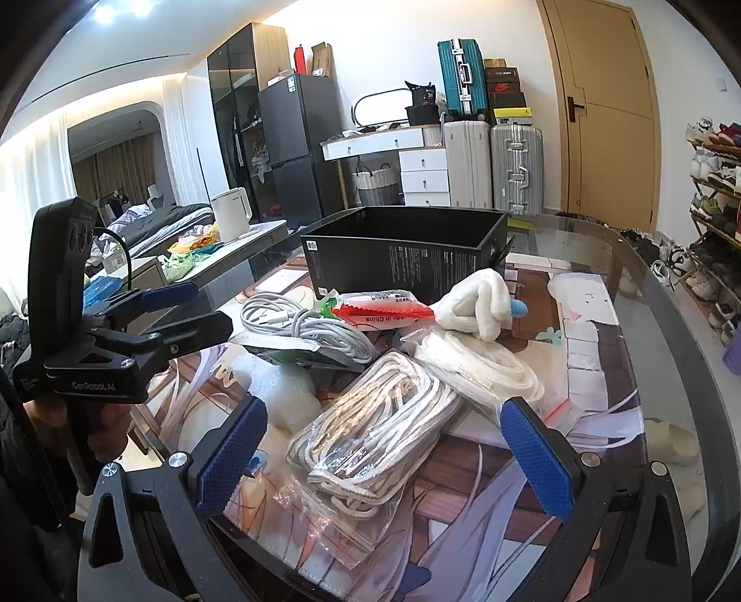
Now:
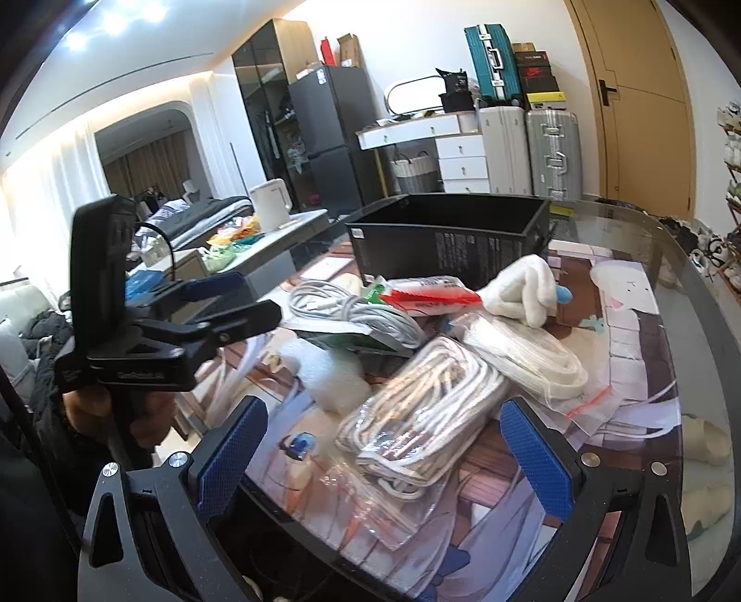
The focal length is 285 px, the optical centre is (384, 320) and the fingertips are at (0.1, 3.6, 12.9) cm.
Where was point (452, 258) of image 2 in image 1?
[405, 271]
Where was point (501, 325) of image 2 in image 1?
[454, 340]
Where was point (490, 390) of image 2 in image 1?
[443, 406]
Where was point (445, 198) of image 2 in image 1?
[402, 211]
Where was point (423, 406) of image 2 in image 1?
[374, 422]
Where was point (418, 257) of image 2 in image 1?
[371, 270]
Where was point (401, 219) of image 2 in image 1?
[356, 232]
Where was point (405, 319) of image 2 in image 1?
[356, 334]
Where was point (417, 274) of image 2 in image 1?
[370, 288]
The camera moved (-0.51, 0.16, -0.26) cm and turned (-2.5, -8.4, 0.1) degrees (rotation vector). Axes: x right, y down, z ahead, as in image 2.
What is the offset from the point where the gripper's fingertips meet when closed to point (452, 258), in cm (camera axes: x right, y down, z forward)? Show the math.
Same point in image 1: (405, 271)
Lens distortion: small
Without the rotation = (405, 271) rotated by (2.5, 8.4, -0.1) degrees = (448, 257)
Shift in x = 448 − 452 = -4 px, too small to triangulate
Depth by eye ≈ 21.7 cm
Right of the camera ≈ 5.3 cm
Down from the camera ≈ -5.0 cm
From the fingertips = (right, down, depth) − fingertips = (5.3, -5.0, 21.7) − (0.1, 3.6, 12.9) = (5.2, -8.6, 8.8) cm
Between the fingers? no
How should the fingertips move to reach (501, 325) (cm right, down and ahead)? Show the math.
Same point in image 1: (454, 340)
Lens distortion: small
Without the rotation = (454, 340) rotated by (2.5, 8.4, -0.1) degrees = (500, 328)
Shift in y = 328 − 325 = 3 px, too small to triangulate
Depth by eye ≈ 16.2 cm
Right of the camera ≈ 7.1 cm
Down from the camera ≈ 0.3 cm
From the fingertips = (right, down, depth) − fingertips = (7.1, 0.3, 16.2) − (0.1, 3.6, 12.9) = (7.0, -3.3, 3.3) cm
Between the fingers? no
